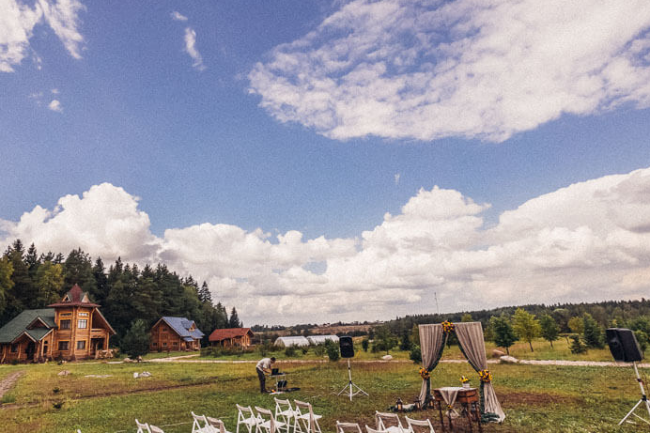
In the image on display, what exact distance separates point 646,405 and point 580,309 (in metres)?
79.9

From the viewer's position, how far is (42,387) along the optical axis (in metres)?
17.3

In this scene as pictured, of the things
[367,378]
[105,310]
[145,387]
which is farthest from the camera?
[105,310]

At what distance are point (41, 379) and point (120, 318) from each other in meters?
35.8

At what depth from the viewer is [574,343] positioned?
36442mm

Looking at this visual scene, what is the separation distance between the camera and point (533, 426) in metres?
12.0

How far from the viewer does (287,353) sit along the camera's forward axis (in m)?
41.7

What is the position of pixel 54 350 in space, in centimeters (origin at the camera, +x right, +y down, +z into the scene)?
(-3025, 1518, 3424)

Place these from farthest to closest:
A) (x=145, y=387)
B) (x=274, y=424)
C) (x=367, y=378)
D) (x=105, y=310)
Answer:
(x=105, y=310)
(x=367, y=378)
(x=145, y=387)
(x=274, y=424)

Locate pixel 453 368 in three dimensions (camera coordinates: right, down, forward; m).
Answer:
(7.91, 10.49, 26.44)

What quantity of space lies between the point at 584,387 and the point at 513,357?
47.3ft

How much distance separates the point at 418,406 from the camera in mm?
14125

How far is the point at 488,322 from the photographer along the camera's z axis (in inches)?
1635

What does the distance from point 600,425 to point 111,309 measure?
59.7m

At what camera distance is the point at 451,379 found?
2146cm

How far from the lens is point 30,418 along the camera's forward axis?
10886 mm

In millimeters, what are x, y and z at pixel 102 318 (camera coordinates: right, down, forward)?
(-27782, 12911, 39305)

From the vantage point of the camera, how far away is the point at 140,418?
11.3 meters

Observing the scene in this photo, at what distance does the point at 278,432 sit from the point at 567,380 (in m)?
17.4

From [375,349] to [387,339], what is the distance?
1.92 meters

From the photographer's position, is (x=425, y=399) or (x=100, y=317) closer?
(x=425, y=399)

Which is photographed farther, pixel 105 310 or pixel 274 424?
pixel 105 310

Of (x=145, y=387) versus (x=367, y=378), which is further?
(x=367, y=378)
